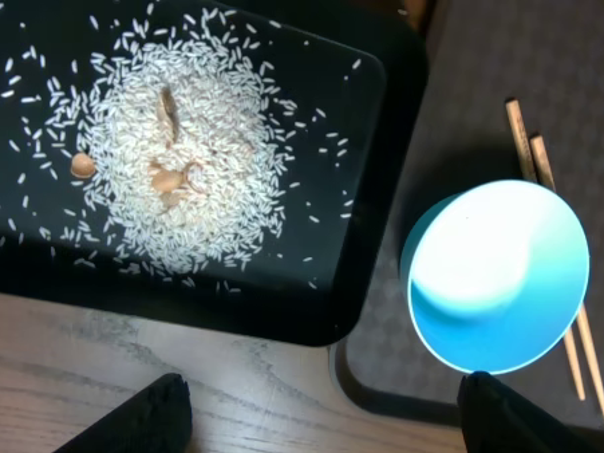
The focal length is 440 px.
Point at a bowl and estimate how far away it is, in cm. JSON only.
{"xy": [496, 252], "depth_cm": 30.2}
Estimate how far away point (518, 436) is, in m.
0.067
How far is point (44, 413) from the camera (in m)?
0.275
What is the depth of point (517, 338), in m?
0.288
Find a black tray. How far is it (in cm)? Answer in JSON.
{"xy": [281, 310], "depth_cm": 28.4}
